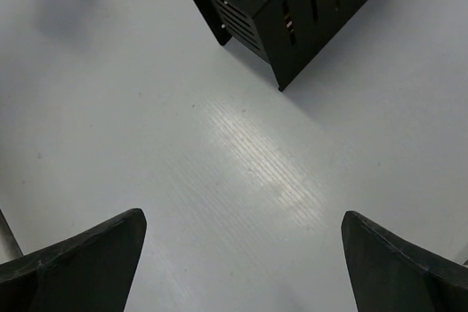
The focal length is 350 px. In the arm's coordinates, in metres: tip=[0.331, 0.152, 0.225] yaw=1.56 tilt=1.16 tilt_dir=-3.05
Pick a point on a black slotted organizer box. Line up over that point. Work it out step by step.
Black slotted organizer box: pixel (284, 10)
Spot straight below the gripper: (300, 249)
Gap right in the picture ≈ 0.006 m, after correcting for the viewing angle (in raw pixels, the point is left of the landing spot)
Gap up in the picture ≈ 0.193 m
Picture right, in the arm's axes = (cos(yaw), sin(yaw)) = (cos(1.56), sin(1.56)) = (0.011, 1.000)
Picture up, in the arm's axes = (-sin(yaw), cos(yaw)) = (-1.000, 0.011)
Move = gap right * picture right + gap up * picture up = 0.006 * (0.011, 1.000) + 0.193 * (-1.000, 0.011) = (-0.193, 0.008) m
New position = tip + move = (0.331, 0.152) + (-0.193, 0.008) = (0.138, 0.160) m
Distance to move = sqrt((-0.193)^2 + 0.008^2) = 0.193 m
Lined up to begin with (within 0.02 m)? 0.193 >= 0.02, so no
